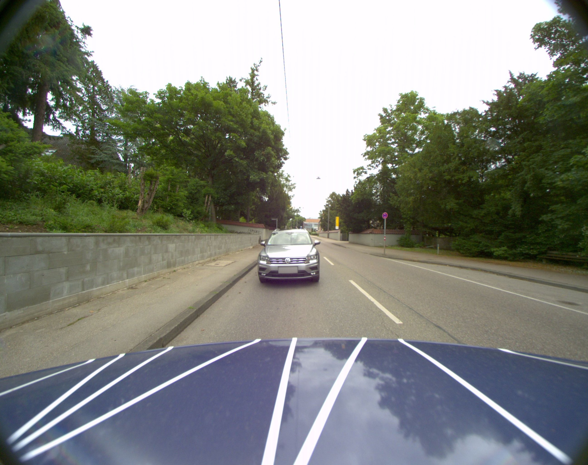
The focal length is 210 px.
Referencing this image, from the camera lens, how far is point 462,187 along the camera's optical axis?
13.9 meters

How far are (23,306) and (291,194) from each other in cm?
3697

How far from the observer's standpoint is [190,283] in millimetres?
5958

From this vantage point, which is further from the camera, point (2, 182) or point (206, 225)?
point (206, 225)

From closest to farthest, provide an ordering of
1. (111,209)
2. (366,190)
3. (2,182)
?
(2,182) < (111,209) < (366,190)

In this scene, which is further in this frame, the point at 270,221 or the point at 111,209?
the point at 270,221

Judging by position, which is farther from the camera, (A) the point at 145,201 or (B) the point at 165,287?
(A) the point at 145,201

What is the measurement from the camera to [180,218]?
13.5 meters

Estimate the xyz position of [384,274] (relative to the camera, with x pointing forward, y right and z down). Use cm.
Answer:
(796, 344, 154)

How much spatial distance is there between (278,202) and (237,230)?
6.26m

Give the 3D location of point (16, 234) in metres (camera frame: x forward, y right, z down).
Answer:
(4.24, -5.72, -0.01)

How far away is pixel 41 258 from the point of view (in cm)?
316

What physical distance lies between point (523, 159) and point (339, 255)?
1043 cm

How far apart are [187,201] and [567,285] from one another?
17302mm

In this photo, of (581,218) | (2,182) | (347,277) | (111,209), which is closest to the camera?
(2,182)

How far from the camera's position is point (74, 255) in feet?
11.9

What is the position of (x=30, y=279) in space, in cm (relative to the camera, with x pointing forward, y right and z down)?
(303, -389, 65)

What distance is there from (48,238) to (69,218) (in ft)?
5.95

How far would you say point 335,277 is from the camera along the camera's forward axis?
7.34 metres

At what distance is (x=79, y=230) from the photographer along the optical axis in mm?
4785

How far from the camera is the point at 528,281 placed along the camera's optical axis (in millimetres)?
7397

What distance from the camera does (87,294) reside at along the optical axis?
3875 mm

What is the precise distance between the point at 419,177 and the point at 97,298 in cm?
1553
